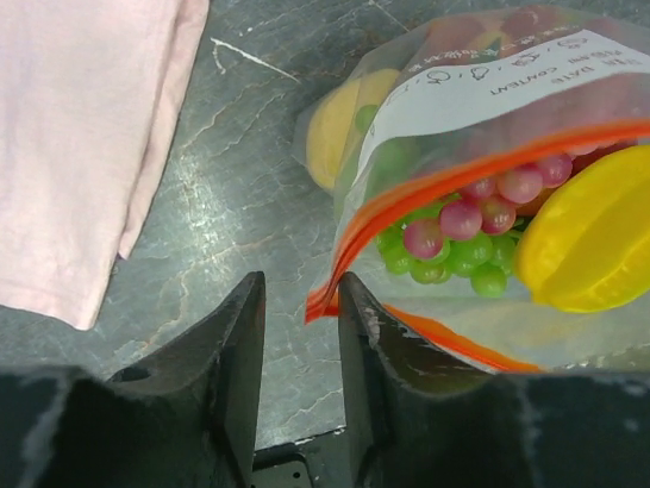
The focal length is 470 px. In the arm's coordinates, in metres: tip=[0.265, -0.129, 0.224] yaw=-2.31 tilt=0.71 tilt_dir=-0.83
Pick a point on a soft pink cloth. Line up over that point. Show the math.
Soft pink cloth: at (57, 39)
Going straight down, the gripper lands at: (281, 199)
Offset right in the image ≈ -0.141 m
Offset up in the image ≈ 0.108 m
Image right, in the arm's axes = (cos(yaw), sin(yaw)) = (cos(-2.31), sin(-2.31)) = (-0.674, -0.739)
Image up, in the arm's axes = (-sin(yaw), cos(yaw)) = (0.739, -0.674)
Move = offset right · image right + offset up · image up = -0.141 · (-0.674, -0.739) + 0.108 · (0.739, -0.674) = (0.175, 0.031) m
Target = tip + move = (0.265, -0.129) + (0.175, 0.031) = (0.440, -0.098) m
Length of the move = √(0.175² + 0.031²) = 0.178 m
Lined up before moving (within 0.02 m)? 0.178 ≥ 0.02, so no
